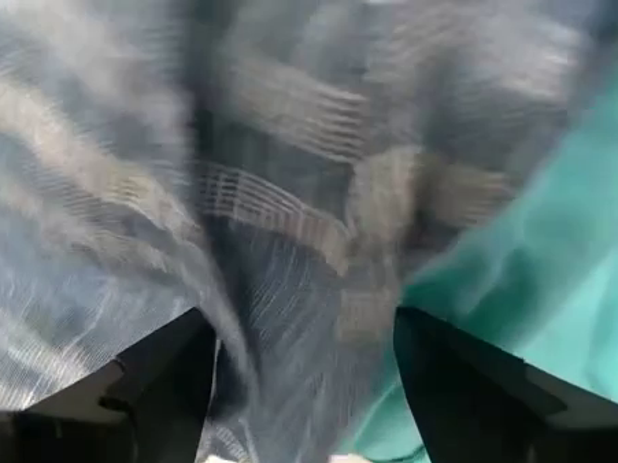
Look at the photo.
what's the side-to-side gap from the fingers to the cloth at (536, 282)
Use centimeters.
5.4 cm right
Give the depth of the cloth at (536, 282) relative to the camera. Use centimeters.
10.4 cm
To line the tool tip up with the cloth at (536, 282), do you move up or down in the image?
up
